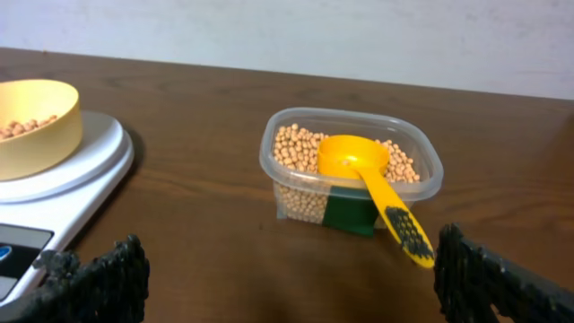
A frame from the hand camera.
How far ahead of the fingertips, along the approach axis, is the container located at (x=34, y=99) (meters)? 0.231 meters
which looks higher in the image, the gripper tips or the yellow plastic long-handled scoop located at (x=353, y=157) the yellow plastic long-handled scoop located at (x=353, y=157)
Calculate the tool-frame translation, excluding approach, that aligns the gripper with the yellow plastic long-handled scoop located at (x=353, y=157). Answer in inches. right: 2.7 inches, down: 1.9 inches
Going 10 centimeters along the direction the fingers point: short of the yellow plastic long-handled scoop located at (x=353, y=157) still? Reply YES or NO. YES
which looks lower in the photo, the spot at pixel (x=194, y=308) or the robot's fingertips the spot at pixel (x=194, y=308)
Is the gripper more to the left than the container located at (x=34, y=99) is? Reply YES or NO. NO
